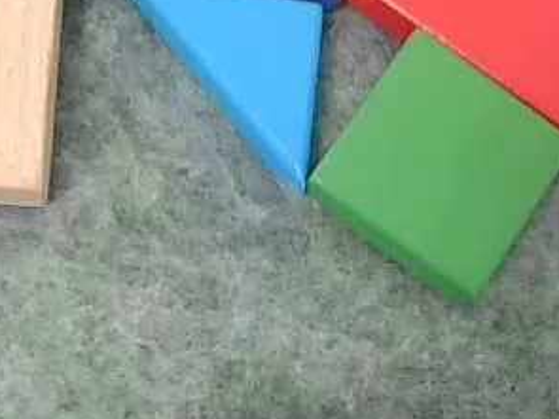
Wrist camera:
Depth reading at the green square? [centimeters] I'd estimate 14.4 centimeters.
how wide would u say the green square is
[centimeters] About 3.5 centimeters, judging by the image.
